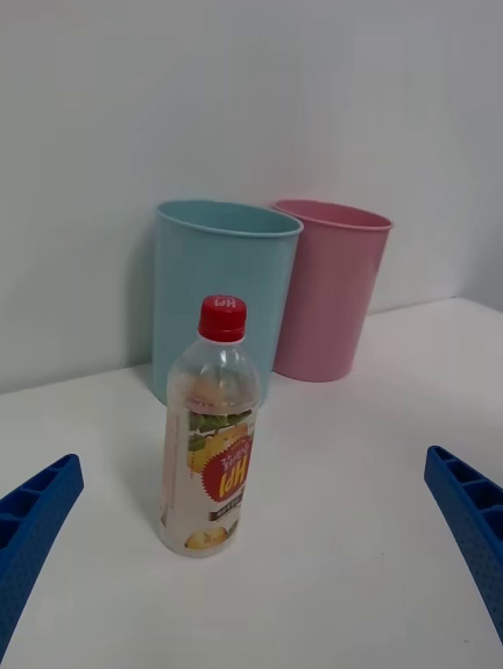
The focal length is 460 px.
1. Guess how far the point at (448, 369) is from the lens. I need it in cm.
72.6 centimeters
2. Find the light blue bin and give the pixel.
(222, 261)
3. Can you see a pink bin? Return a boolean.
true
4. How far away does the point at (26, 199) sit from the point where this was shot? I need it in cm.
46.5 centimeters
